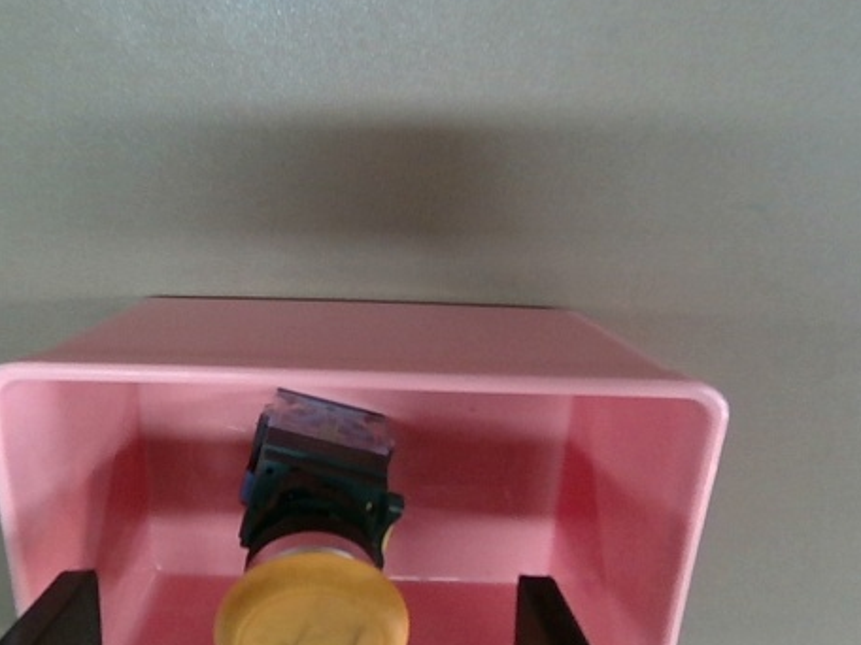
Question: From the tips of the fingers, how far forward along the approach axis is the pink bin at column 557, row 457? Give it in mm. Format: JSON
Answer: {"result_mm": 59}

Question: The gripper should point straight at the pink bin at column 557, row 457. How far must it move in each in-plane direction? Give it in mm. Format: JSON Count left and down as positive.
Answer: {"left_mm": -70, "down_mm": -14}

